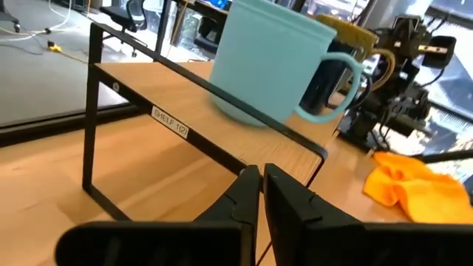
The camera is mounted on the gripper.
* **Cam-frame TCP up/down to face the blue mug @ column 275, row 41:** up
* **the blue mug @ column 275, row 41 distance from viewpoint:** 17.2 cm
